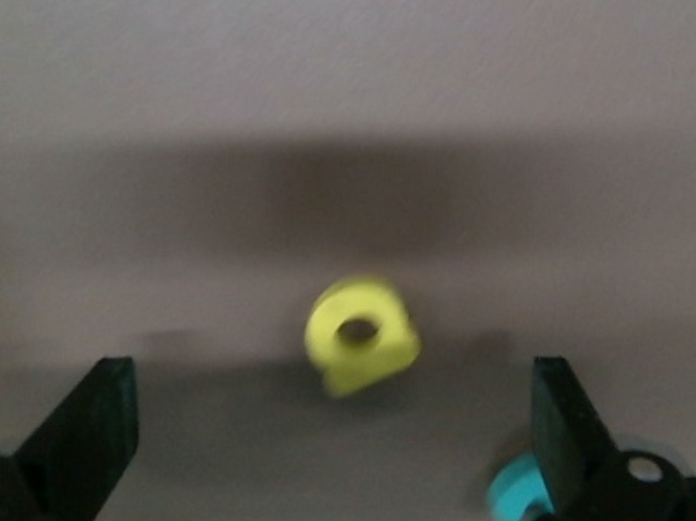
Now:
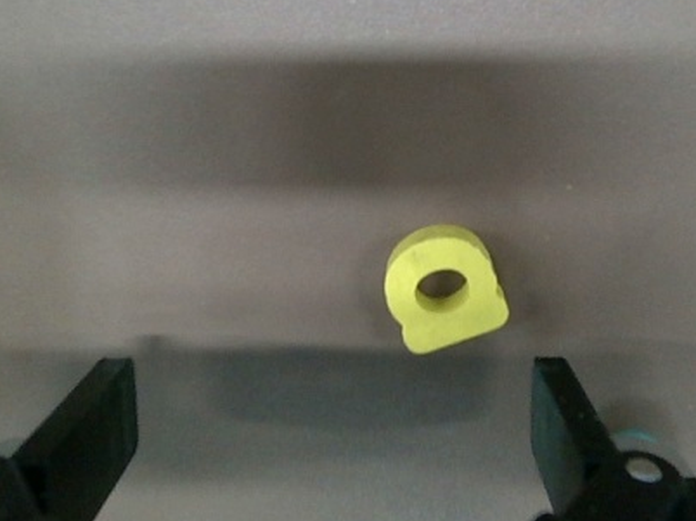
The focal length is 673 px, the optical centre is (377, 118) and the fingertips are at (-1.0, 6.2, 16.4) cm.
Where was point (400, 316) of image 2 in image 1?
[321, 360]
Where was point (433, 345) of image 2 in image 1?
[349, 387]
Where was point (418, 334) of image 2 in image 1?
[335, 377]
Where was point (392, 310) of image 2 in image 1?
[314, 355]
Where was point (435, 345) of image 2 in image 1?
[351, 387]
